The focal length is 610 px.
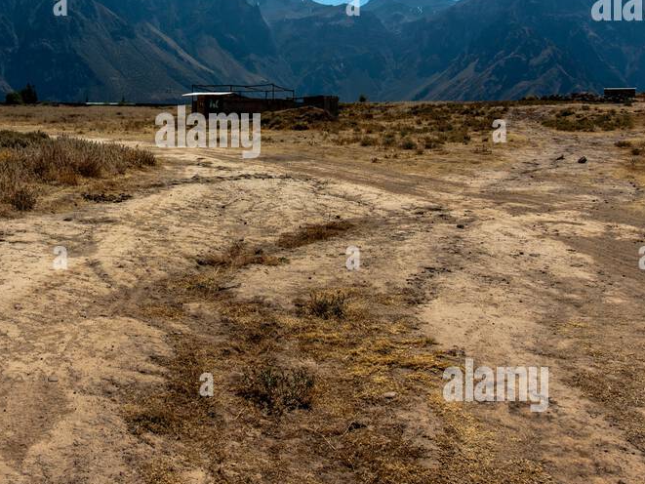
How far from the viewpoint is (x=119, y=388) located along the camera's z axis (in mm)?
5918

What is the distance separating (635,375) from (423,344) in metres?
2.05

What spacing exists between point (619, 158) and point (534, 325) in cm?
2203

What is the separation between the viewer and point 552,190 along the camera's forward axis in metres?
20.2

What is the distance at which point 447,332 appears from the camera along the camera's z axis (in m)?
7.94

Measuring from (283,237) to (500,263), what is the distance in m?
4.02

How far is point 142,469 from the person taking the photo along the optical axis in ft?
15.6

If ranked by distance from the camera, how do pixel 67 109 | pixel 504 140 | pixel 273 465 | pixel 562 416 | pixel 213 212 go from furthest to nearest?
pixel 67 109, pixel 504 140, pixel 213 212, pixel 562 416, pixel 273 465

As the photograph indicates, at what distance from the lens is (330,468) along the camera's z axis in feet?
16.7

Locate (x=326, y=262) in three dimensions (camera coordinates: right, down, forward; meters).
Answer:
(0.01, 0.34, 10.65)

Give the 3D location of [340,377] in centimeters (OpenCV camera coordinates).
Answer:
(13, 138, 661)

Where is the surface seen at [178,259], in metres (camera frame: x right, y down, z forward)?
(-2.55, 0.30, 10.46)

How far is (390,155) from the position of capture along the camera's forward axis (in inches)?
1082

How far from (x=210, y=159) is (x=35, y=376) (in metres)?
17.4

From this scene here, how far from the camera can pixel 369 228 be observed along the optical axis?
13.5m

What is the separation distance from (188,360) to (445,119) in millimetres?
40470

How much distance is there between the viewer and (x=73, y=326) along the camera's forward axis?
23.5 feet

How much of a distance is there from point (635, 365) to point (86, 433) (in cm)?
570

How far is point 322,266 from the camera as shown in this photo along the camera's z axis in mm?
10428

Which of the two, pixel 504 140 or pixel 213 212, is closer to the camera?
pixel 213 212

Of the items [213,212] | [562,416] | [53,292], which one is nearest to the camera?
[562,416]

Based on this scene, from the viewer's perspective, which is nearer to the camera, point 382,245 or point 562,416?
point 562,416

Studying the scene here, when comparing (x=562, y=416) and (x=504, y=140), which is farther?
(x=504, y=140)
